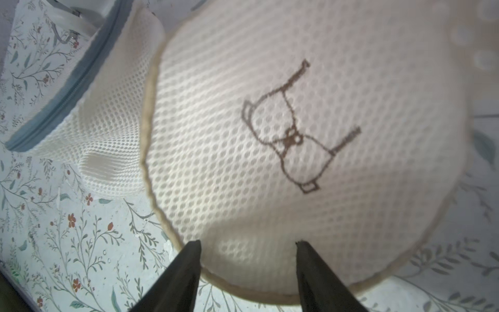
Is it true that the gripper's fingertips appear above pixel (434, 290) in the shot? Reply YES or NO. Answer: YES.
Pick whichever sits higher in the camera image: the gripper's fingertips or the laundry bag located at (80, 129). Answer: In the camera image, the laundry bag located at (80, 129) appears higher than the gripper's fingertips.
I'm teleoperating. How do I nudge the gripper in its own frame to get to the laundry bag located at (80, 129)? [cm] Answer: It's 12.7 cm left, 4.4 cm up and 6.1 cm forward.
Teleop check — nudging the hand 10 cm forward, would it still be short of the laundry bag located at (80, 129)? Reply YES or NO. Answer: NO
